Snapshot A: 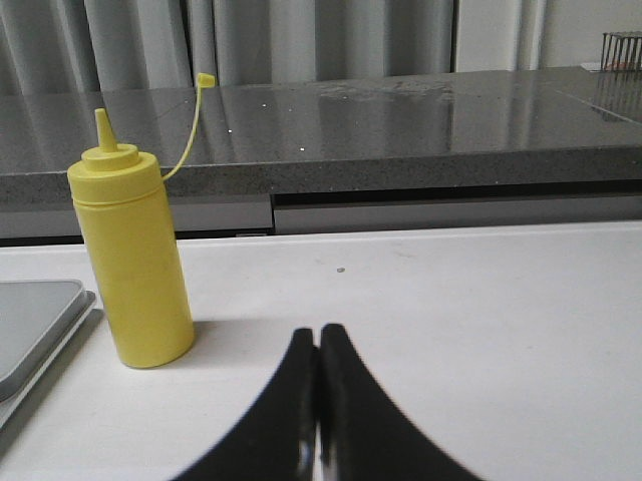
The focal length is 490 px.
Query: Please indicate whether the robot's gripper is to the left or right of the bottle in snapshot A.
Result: right
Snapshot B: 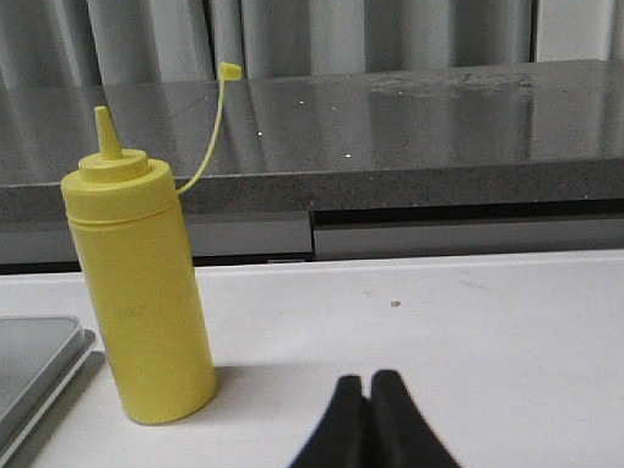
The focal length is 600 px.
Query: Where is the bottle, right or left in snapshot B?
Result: left
